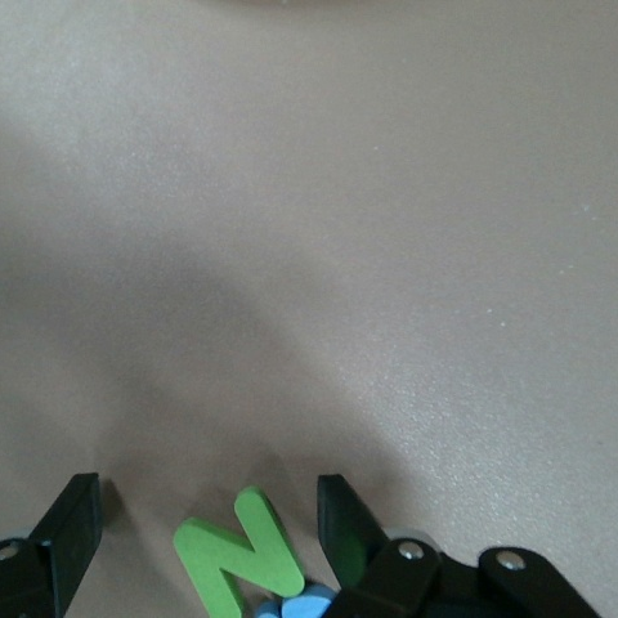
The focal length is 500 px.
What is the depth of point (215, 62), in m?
0.165
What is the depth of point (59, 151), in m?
0.166
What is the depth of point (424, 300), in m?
0.152
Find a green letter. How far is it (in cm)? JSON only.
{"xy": [215, 554], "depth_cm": 14.5}
